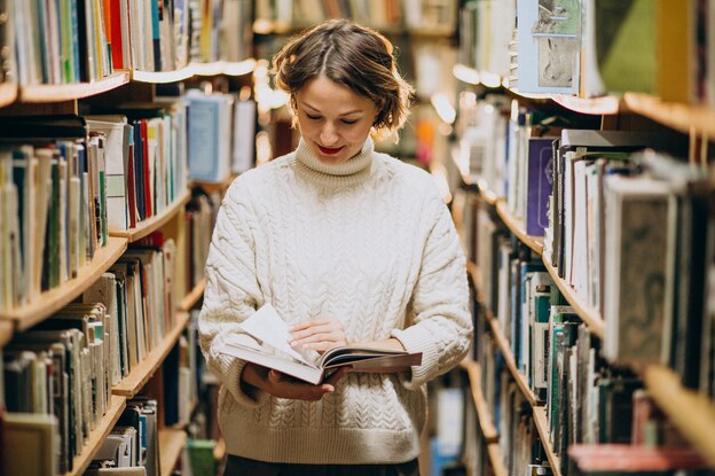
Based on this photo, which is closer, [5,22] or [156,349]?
[5,22]

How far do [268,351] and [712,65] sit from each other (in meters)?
1.11

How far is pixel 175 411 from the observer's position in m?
3.41

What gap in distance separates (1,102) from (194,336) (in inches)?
90.1

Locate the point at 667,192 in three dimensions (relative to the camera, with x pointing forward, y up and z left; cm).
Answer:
(142, 7, -45)

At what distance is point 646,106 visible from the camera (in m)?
1.55

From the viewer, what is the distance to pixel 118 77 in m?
2.36

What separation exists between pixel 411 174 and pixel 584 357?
596 mm

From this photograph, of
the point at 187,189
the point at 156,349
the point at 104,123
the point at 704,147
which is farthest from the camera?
the point at 187,189

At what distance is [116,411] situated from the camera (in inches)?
91.6

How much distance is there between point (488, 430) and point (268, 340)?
5.69 ft

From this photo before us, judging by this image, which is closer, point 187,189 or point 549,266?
point 549,266

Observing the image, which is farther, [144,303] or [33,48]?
[144,303]

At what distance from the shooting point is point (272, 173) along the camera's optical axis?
7.39 feet

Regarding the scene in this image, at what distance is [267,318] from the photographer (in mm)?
2035

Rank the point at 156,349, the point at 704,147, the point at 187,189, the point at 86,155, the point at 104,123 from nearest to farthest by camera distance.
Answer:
the point at 704,147, the point at 86,155, the point at 104,123, the point at 156,349, the point at 187,189

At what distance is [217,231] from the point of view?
2170 millimetres

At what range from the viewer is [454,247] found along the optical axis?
2.24 metres

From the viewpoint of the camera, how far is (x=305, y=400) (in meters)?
2.12

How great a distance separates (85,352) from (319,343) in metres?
0.49

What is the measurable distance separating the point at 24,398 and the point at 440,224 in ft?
3.28

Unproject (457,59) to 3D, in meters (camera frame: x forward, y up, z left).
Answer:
(5.00, 0.92, -0.51)

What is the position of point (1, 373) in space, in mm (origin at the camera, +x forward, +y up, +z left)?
(1603, -222, 584)
